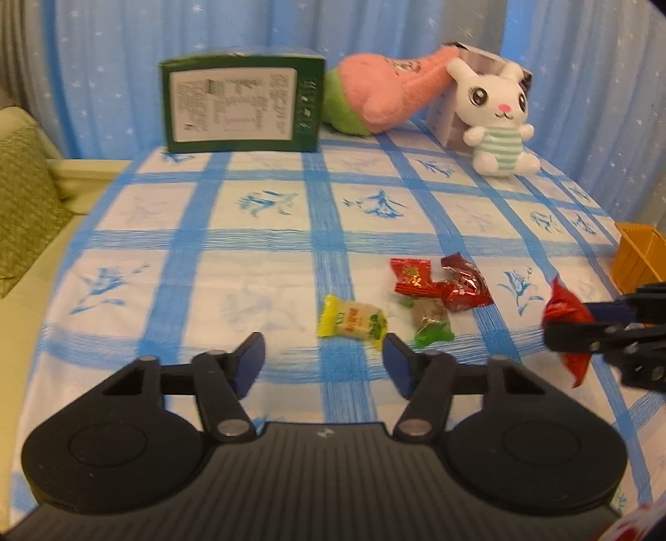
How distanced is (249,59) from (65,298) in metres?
0.317

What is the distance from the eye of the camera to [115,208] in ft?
0.882

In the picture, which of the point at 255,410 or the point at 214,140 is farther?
the point at 214,140

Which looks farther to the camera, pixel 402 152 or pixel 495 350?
pixel 402 152

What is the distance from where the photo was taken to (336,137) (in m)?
0.450

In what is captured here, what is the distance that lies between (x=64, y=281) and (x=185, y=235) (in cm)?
12.0

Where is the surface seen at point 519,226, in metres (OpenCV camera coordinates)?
(0.241, -0.045, 0.329)

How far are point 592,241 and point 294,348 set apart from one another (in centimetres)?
45.3

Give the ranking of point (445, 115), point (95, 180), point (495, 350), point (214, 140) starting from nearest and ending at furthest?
point (495, 350) → point (214, 140) → point (445, 115) → point (95, 180)

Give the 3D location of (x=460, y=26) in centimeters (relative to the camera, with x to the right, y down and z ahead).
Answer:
(28.7, -50.1, 47.0)

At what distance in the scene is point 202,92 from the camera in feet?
1.049

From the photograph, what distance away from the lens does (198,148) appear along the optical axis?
36.8cm

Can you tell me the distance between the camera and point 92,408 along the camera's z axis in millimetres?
54

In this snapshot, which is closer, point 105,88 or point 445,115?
point 445,115

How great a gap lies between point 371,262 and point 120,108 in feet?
3.210

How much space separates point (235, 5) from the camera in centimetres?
50.9

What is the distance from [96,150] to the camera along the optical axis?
2.748 ft

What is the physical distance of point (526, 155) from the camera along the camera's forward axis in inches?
15.20

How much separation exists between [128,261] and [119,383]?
0.185 metres

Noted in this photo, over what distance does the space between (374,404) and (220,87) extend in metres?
0.368

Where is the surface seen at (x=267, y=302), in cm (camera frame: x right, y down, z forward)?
(-4.0, 2.7, 21.4)

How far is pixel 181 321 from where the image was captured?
0.632 ft

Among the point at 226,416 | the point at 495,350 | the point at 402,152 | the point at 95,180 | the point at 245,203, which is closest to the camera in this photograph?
the point at 226,416
